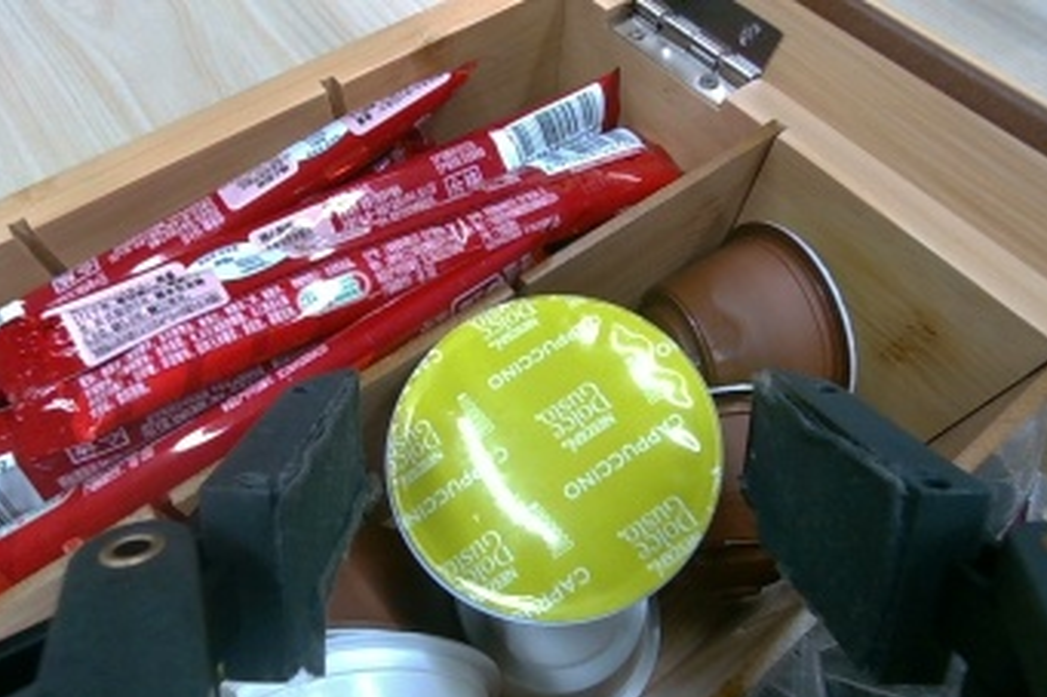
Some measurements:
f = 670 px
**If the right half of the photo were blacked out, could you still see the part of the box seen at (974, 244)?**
No

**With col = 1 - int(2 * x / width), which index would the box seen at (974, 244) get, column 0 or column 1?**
Column 0

